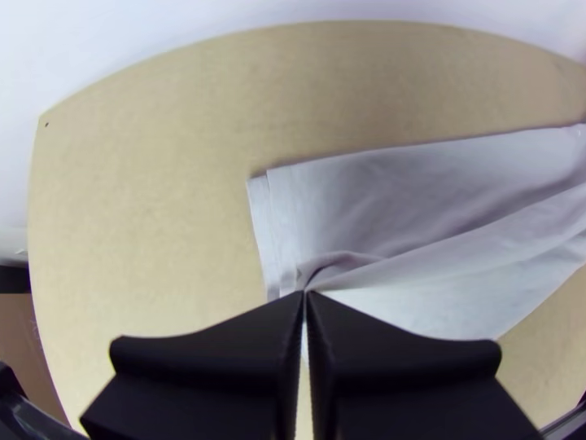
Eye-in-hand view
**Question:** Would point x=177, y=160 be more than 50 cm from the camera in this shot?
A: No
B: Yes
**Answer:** A

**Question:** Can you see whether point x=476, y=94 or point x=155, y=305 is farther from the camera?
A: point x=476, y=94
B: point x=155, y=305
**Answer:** A

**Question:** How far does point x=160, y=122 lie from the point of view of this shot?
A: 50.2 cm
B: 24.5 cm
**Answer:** B

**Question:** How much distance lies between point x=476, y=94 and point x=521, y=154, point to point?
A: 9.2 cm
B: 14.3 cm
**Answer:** A

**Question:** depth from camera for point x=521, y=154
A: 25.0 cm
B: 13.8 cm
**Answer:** A

